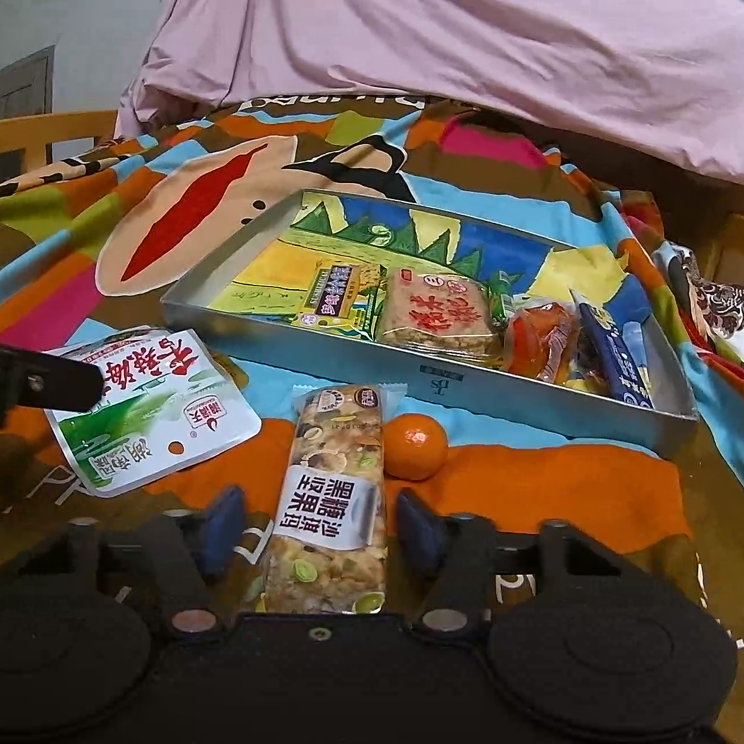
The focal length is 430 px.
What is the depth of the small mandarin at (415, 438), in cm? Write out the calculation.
Physical size ~ 3.0 cm
Opposite edges: (415, 414), (415, 481)
Size in the image = 481 - 414 = 67 px
Depth = focal length * physical size / size in the image = 430 * 3.0 / 67 = 19.3 cm
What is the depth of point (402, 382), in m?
0.234
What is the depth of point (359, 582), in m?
0.099
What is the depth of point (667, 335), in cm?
26.5
